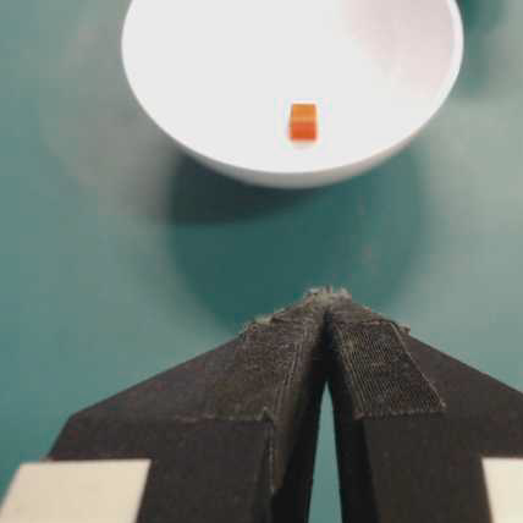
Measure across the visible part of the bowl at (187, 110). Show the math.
Real size ~ 13.1 cm
Opposite edges: (133, 94), (449, 94)
Apparent size = 449 - 133 = 316 px
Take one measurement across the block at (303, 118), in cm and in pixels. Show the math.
Real size ~ 1.9 cm
Opposite edges: (303, 103), (303, 142)
Apparent size = 142 - 103 = 39 px
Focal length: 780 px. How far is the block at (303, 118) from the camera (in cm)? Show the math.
Depth = focal length * real size / apparent size = 780 * 1.9 / 39 = 38.0 cm
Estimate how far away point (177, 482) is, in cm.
7.2
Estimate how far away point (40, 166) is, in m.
0.393
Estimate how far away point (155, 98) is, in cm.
34.0
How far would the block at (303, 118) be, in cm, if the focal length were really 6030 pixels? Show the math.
Depth = focal length * real size / apparent size = 6030 * 1.9 / 39 = 293.8 cm
